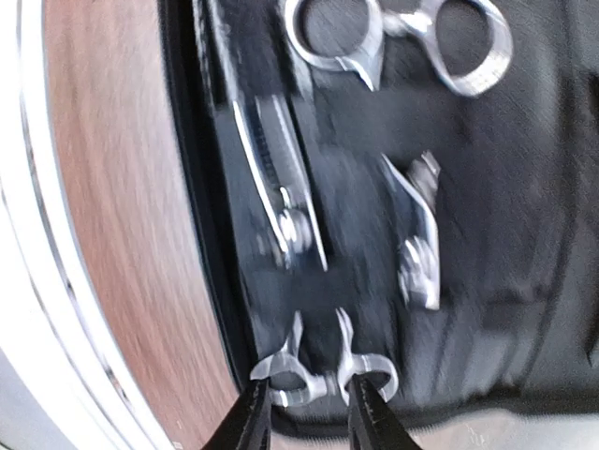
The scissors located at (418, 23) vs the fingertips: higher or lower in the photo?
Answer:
The scissors located at (418, 23) is higher in the photo.
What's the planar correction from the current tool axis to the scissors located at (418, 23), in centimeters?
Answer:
Shift 2.9 centimeters right and 10.8 centimeters up.
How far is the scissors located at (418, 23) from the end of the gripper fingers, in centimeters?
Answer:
Around 11.5 centimeters to the scissors located at (418, 23).
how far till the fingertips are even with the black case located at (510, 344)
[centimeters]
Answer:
Around 1.4 centimeters to go.
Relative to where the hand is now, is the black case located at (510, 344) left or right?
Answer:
Hmm, right.
